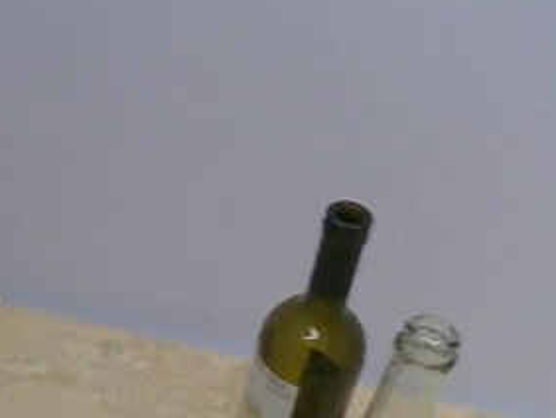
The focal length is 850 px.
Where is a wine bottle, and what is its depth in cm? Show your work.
Location: (312, 346)
Opposite edges: (255, 356), (354, 383)
Apparent span = sqrt((354 - 255)^2 + (383 - 356)^2) = 103 px
True span: about 6.9 cm
Distance = focal length * true span / apparent span = 850 * 6.9 / 103 = 56.9 cm
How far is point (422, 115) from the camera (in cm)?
66.3
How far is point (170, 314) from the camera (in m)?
0.822
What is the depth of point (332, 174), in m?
0.707
